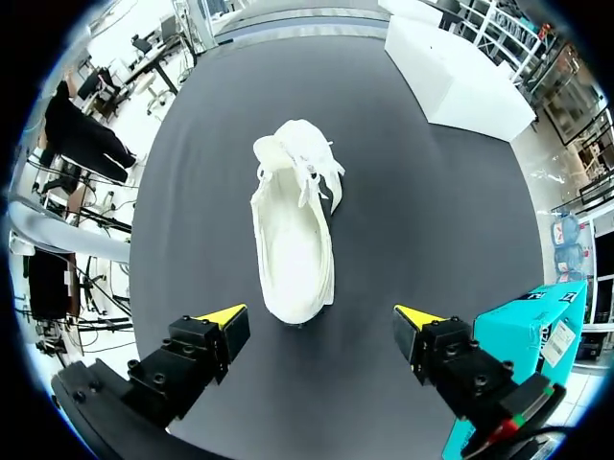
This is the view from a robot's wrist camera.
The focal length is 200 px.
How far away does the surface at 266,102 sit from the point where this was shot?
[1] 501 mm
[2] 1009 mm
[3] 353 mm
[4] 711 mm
3
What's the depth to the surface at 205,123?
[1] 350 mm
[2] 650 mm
1
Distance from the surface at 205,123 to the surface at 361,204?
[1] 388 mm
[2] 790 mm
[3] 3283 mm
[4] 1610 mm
1
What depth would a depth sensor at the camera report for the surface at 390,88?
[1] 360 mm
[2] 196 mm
1
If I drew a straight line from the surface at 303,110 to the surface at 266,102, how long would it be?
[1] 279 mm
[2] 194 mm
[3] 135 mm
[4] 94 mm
4
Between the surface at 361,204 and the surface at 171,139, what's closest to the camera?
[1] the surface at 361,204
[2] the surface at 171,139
1
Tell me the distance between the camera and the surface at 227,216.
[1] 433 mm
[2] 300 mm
2
